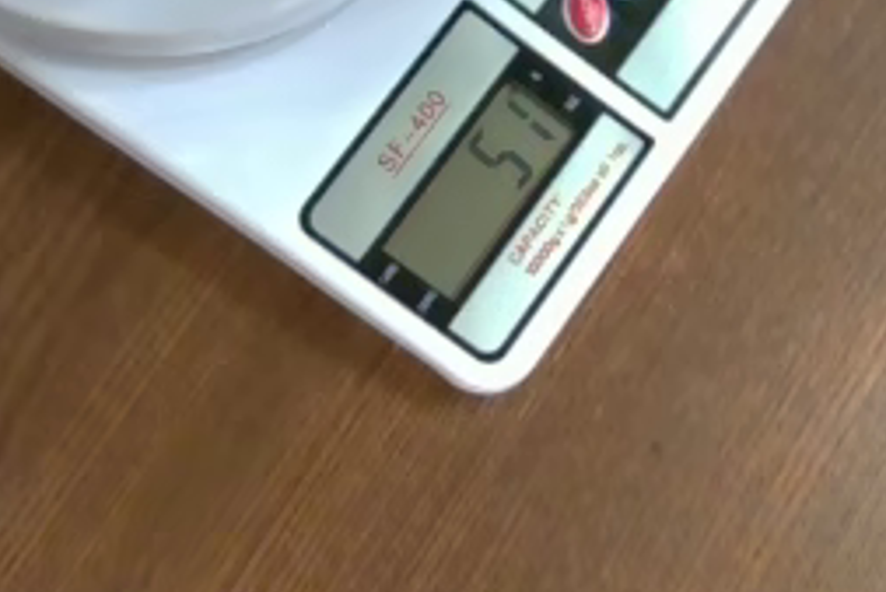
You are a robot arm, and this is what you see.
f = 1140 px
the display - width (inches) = 0.8
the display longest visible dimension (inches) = 2.0
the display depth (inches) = 10.4
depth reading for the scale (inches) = 10.4
